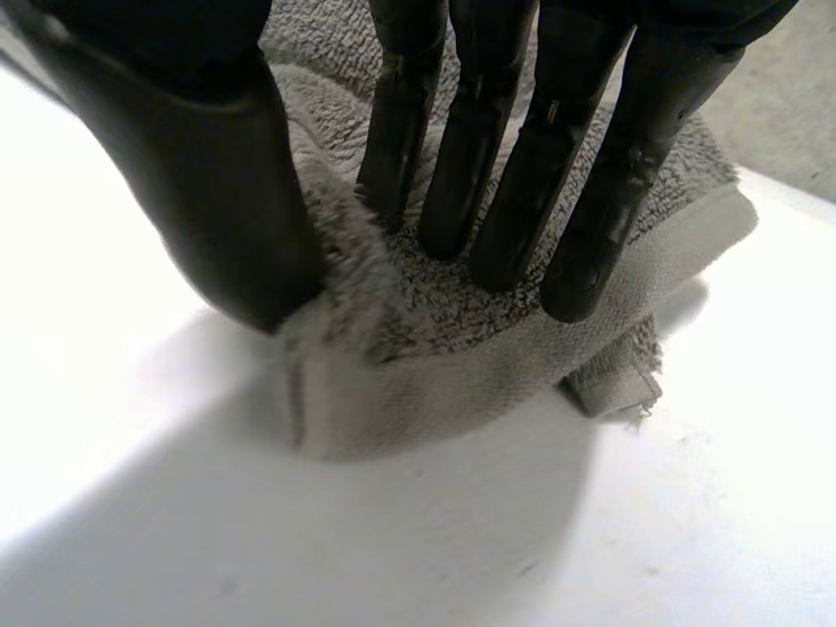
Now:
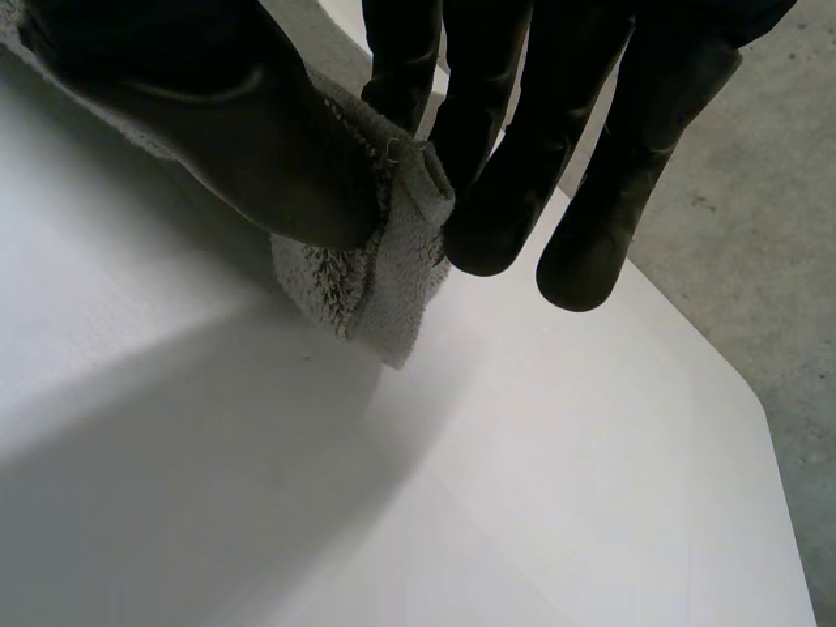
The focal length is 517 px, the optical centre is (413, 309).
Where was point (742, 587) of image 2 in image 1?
out of view
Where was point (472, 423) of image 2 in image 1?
out of view
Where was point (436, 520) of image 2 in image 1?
out of view
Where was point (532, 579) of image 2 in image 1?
out of view
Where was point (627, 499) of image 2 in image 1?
out of view
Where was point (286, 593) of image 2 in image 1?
out of view
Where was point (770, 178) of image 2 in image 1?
out of view
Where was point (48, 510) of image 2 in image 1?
out of view
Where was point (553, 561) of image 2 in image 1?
out of view
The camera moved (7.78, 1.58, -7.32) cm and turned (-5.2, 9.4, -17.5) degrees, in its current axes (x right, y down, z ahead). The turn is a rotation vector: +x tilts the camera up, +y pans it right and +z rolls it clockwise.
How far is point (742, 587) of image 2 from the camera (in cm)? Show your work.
Same point in image 1: out of view, so can't triangulate
Depth ~ 31.6 cm
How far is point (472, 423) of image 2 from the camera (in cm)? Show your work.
Same point in image 1: out of view, so can't triangulate
Depth ~ 24.4 cm
